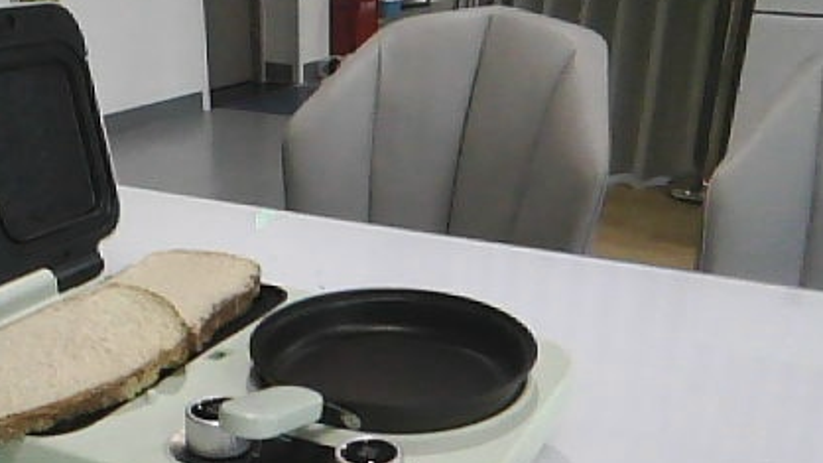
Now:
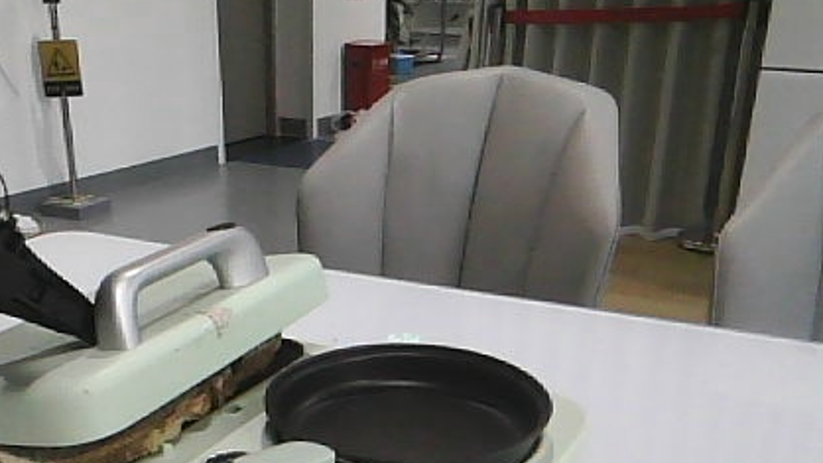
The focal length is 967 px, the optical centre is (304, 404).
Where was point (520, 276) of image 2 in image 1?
[508, 223]
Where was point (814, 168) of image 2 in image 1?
[805, 112]
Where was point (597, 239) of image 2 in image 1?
[586, 186]
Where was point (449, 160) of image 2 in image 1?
[437, 104]
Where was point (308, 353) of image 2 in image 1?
[292, 299]
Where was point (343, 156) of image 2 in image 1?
[329, 100]
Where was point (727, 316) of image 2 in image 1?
[715, 263]
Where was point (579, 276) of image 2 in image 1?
[568, 224]
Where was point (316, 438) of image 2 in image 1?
[302, 382]
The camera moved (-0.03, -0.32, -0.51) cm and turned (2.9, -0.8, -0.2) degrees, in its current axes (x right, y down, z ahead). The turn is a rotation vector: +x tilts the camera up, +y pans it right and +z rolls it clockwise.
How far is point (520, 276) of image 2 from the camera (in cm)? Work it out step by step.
Same point in image 1: (508, 223)
Lens distortion: small
Corrected for the turn = (508, 223) rotated by (-2.9, 0.8, 0.2) degrees = (521, 273)
Shift in y = 273 − 276 = -3 px, too small to triangulate
Estimated depth ≈ 138.4 cm
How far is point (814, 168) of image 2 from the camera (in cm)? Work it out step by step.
Same point in image 1: (805, 112)
Lens distortion: small
Corrected for the turn = (805, 112) rotated by (-2.9, 0.8, 0.2) degrees = (816, 164)
Shift in y = 164 − 168 = -4 px, too small to triangulate
Estimated depth ≈ 117.1 cm
